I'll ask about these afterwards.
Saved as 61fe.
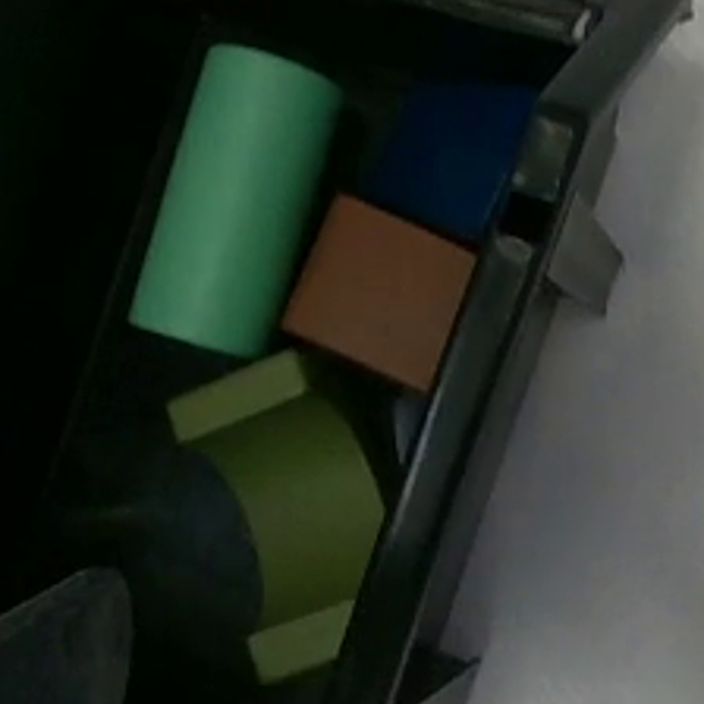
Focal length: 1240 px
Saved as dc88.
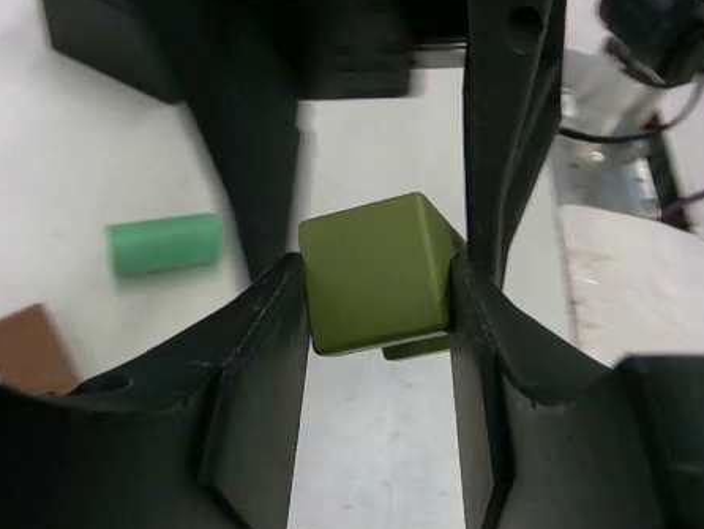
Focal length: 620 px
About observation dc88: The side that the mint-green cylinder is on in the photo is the left.
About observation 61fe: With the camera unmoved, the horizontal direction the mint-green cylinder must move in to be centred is right.
